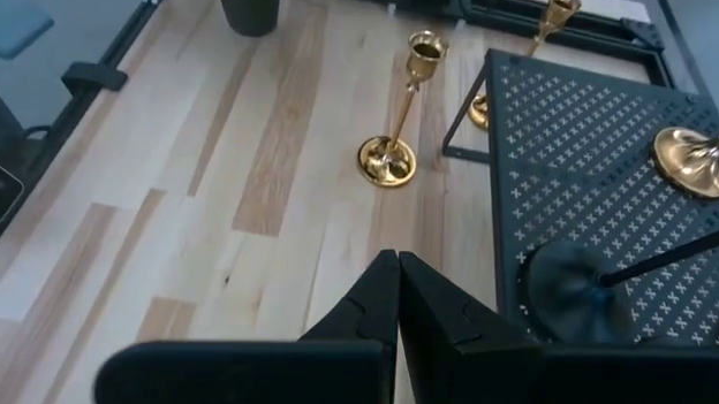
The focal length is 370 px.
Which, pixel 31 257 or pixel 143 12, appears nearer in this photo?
pixel 31 257

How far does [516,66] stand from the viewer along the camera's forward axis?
329mm

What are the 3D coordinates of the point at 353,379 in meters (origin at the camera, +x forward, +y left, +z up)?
(0.035, 0.001, -0.017)

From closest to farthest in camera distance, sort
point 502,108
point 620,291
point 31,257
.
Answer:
point 620,291, point 502,108, point 31,257

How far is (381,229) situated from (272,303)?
0.131 meters

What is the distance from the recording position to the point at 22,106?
0.379 meters

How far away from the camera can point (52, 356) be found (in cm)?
29.3

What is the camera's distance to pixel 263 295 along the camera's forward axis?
0.340 m

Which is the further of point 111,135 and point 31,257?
point 111,135

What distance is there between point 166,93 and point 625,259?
1.548ft

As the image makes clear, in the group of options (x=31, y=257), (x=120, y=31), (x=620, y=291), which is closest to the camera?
(x=620, y=291)

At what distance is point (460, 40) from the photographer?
559 mm

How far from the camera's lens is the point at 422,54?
30.4 centimetres

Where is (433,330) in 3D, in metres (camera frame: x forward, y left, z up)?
(0.066, -0.013, -0.023)

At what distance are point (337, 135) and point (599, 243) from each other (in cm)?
28.8

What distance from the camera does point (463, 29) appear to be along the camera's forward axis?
0.573 metres

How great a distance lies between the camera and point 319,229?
1.244 feet

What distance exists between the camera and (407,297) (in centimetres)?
8.4

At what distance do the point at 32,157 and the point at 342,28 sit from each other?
397mm

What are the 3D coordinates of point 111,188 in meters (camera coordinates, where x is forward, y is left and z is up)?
(0.366, 0.244, 0.014)

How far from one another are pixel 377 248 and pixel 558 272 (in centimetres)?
18.9

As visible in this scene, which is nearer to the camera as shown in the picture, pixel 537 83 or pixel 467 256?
pixel 537 83

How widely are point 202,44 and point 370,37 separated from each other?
0.226 meters
